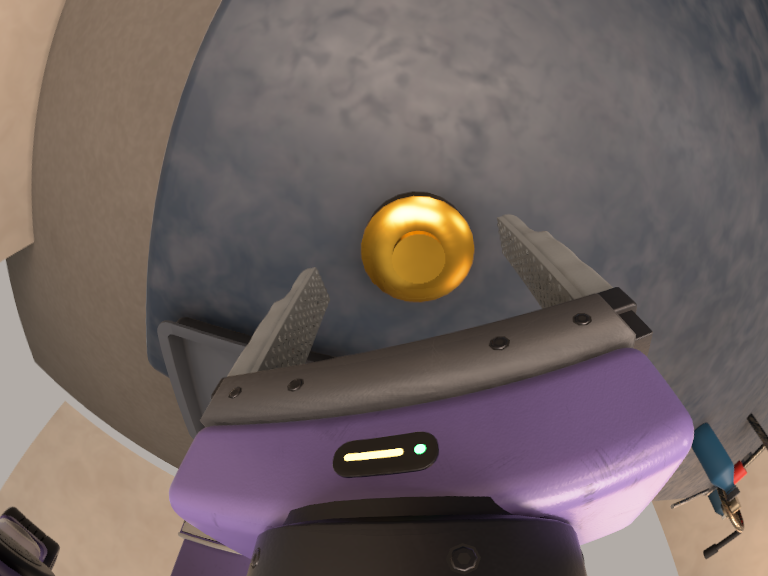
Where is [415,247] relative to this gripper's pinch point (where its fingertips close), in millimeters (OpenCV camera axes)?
(8, -13, 44)

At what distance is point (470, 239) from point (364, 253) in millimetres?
83

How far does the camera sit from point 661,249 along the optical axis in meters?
0.24

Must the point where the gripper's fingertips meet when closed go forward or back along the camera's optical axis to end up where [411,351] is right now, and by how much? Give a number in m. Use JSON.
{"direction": "back", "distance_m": 0.111}

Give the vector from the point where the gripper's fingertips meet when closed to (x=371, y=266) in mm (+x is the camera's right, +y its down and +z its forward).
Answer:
(-25, 0, 64)

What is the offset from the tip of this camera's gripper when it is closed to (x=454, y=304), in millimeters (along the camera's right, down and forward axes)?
(51, 32, 103)

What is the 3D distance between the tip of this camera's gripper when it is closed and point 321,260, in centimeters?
11.4

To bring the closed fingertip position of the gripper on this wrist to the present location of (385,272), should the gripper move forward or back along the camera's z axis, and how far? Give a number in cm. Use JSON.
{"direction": "forward", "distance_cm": 6.3}

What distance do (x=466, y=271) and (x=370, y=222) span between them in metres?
0.09

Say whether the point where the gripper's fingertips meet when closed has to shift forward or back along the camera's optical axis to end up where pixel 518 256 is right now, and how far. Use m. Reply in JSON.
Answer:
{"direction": "back", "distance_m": 0.043}

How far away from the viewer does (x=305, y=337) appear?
152 millimetres

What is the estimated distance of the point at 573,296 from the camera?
0.09 metres

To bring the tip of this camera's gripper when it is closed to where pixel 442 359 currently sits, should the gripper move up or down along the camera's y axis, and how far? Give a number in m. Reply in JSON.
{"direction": "down", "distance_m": 0.032}

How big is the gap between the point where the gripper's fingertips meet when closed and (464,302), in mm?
122

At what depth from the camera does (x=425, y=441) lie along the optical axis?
0.05 m

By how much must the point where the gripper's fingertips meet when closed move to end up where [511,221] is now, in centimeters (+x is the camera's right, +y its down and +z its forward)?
(5.2, -1.8, -3.0)

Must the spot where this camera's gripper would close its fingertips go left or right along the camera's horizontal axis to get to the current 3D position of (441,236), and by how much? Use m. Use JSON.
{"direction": "right", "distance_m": 0.028}

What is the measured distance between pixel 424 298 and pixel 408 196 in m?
0.09

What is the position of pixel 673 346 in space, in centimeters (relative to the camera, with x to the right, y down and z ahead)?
(40.1, 8.1, 30.1)

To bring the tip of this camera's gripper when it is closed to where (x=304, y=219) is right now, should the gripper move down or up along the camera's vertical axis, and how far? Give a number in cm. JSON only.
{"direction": "up", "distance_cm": 4.1}
